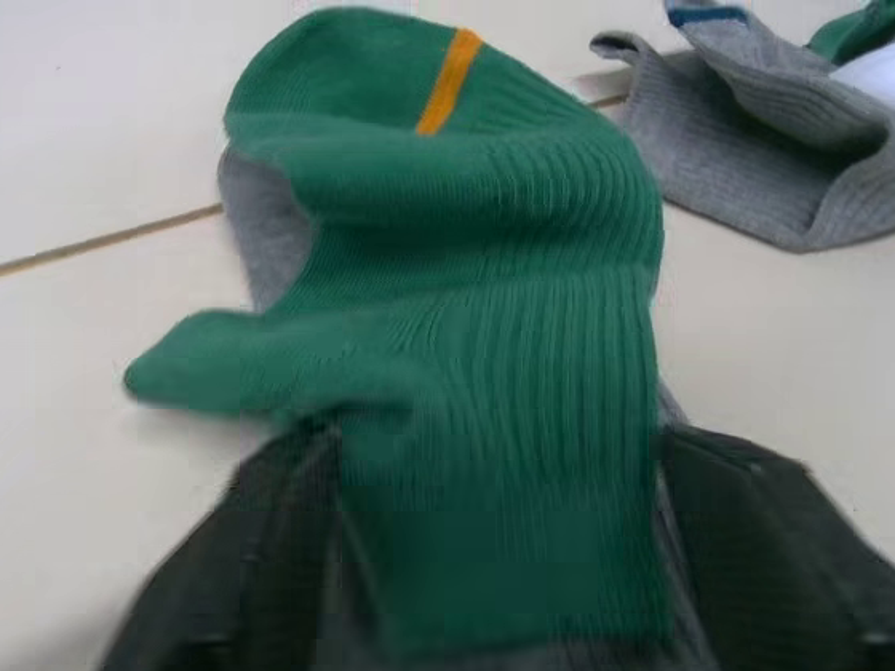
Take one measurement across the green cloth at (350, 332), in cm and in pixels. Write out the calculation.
Real size ≈ 8.4 cm
Edges: (167, 336), (650, 328)
Apparent size = √((650 - 167)² + (336 - 328)²) = 483 px
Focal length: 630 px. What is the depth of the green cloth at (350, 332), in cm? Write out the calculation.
Distance = focal length · real size / apparent size = 630 · 8.4 / 483 = 11.0 cm
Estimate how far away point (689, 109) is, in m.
0.182
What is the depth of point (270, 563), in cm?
6.2
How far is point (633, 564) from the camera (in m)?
0.090
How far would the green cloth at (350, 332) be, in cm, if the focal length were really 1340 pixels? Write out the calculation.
Distance = focal length · real size / apparent size = 1340 · 8.4 / 483 = 23.3 cm
